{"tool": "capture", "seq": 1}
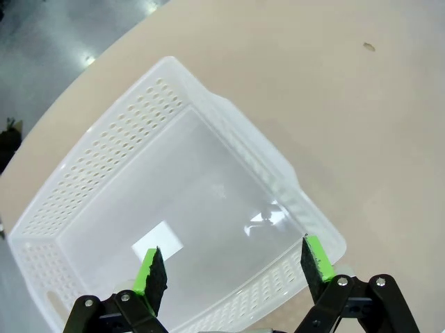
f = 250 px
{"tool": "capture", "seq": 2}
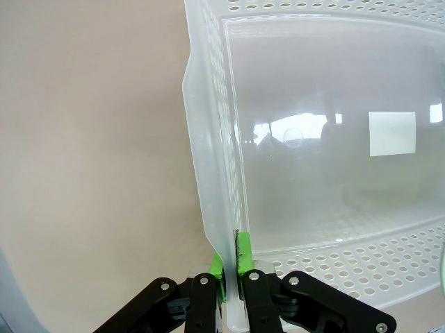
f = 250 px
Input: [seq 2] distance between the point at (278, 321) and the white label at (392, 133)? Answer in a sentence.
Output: I get 17.8 centimetres.
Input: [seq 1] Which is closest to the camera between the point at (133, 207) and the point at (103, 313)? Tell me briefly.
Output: Looks like the point at (103, 313).
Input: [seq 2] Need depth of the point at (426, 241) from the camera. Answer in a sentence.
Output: The depth is 17.4 centimetres.
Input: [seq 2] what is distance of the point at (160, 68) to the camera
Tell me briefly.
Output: Around 18.8 centimetres.
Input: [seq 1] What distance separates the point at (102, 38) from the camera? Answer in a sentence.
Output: It's about 135.9 centimetres away.
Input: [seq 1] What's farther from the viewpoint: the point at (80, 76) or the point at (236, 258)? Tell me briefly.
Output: Farther: the point at (80, 76)
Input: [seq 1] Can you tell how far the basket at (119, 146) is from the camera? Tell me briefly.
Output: Estimated at 24.6 centimetres.
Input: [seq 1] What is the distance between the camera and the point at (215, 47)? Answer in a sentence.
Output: The camera is 27.2 centimetres from the point at (215, 47).
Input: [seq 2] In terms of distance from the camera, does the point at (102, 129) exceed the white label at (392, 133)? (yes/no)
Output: yes
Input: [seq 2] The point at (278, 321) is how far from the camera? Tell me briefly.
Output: Estimated at 7.5 centimetres.
